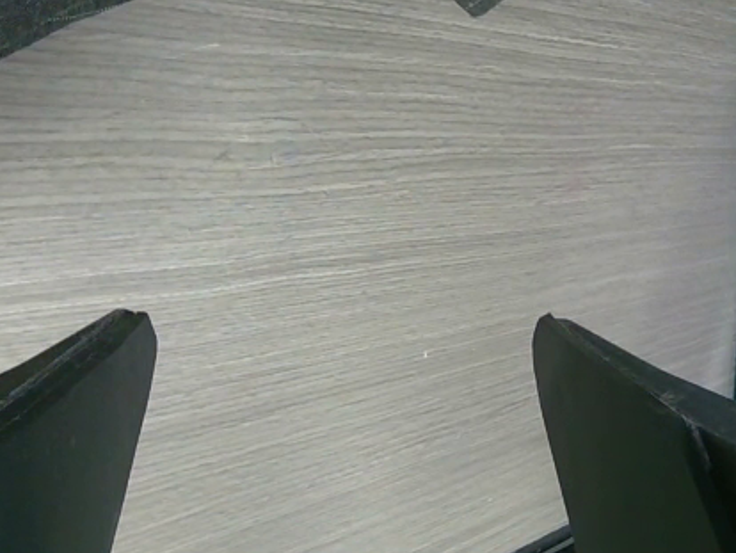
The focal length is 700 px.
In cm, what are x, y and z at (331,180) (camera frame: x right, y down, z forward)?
(-1.4, -3.8, 27.1)

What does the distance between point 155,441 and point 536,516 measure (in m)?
0.309

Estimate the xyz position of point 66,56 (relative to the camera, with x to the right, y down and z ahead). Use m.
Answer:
(-0.087, -0.064, 0.196)

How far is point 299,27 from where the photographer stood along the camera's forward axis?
237 mm

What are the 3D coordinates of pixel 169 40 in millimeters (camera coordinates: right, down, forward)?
(-62, -73, 212)

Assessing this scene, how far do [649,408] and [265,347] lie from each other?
205mm

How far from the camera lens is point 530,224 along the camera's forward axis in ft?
1.177

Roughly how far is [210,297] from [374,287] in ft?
0.258

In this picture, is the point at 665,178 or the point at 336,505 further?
the point at 665,178

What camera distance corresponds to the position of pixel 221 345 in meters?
0.269

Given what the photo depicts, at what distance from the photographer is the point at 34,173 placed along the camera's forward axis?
20.3cm

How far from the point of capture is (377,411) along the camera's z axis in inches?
13.39

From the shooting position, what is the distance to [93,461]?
0.115 metres

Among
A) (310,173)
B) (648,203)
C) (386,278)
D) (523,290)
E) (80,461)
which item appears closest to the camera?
(80,461)

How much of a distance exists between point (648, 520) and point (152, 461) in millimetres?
216

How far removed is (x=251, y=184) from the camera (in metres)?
0.249

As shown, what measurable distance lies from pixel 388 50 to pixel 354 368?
14.1cm

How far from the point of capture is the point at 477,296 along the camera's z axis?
0.354 metres

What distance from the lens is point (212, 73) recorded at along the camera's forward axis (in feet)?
0.736

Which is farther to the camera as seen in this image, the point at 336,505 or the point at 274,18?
the point at 336,505

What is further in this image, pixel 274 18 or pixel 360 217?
pixel 360 217

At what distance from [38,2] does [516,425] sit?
0.355m

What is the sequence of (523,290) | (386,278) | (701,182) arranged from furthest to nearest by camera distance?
(701,182) > (523,290) > (386,278)
